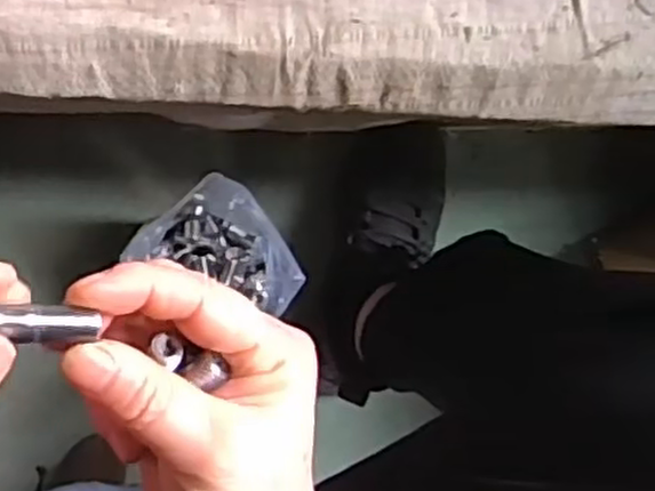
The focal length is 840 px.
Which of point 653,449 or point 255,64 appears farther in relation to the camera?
point 255,64

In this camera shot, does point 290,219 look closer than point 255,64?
No

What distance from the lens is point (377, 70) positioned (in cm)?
44.7

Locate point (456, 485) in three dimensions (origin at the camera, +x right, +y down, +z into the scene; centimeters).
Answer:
(6.0, 11.2, 40.0)

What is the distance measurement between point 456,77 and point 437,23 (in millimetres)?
31

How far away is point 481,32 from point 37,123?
14.69 inches

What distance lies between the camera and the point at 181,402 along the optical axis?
25.1 cm

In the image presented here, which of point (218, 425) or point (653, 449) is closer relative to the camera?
point (218, 425)

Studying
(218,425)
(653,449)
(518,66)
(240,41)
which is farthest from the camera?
(518,66)

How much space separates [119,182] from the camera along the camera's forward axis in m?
0.693

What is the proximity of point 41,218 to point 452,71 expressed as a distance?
1.295 feet

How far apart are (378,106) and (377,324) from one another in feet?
0.666

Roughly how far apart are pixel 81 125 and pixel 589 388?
438 millimetres

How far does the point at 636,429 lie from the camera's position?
0.391 metres

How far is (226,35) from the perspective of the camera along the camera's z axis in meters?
0.417

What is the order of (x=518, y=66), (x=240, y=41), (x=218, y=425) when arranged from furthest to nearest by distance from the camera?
1. (x=518, y=66)
2. (x=240, y=41)
3. (x=218, y=425)

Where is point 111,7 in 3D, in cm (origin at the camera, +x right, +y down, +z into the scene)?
(-10.7, -11.8, 40.3)

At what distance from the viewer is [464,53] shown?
452 millimetres

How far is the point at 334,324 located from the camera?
0.658 m

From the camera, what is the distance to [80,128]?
0.663 meters

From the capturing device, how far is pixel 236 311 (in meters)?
0.262

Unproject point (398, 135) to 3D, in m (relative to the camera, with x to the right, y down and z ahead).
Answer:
(0.056, -0.090, 0.684)

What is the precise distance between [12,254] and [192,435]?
1.648 ft
